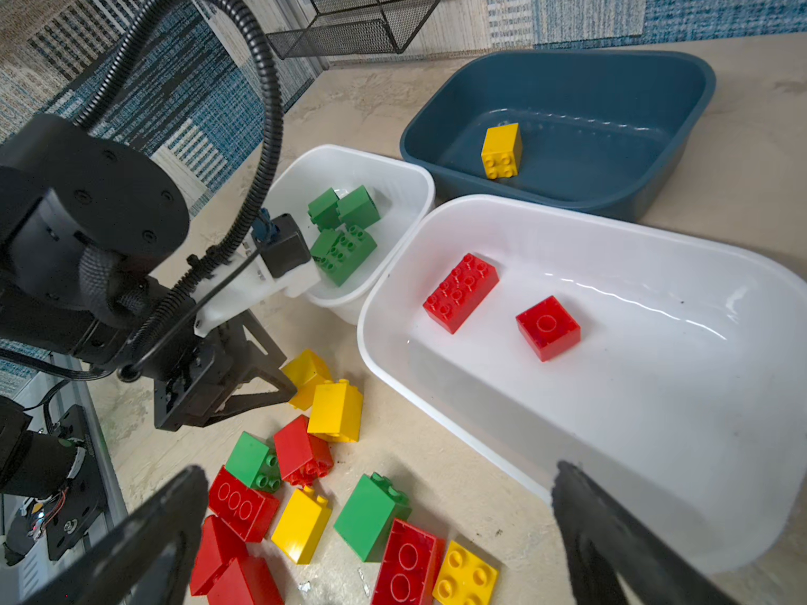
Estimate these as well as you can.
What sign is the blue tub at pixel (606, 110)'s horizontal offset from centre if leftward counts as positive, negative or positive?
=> negative
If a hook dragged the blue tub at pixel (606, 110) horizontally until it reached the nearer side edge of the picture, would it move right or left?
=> right
